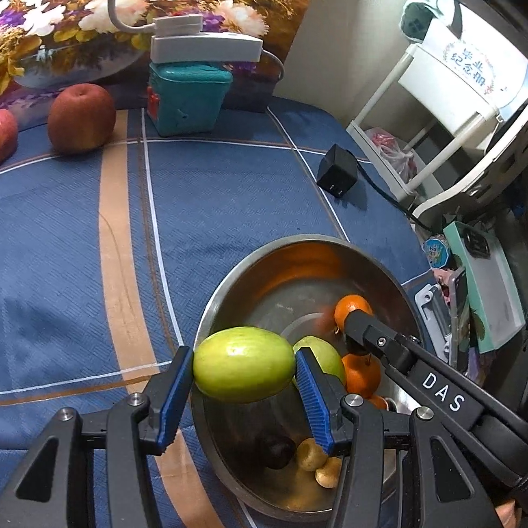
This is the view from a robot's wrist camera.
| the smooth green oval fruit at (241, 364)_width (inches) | 1.9 |
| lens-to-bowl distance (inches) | 8.1 |
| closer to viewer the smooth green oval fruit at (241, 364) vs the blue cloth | smooth green oval fruit |
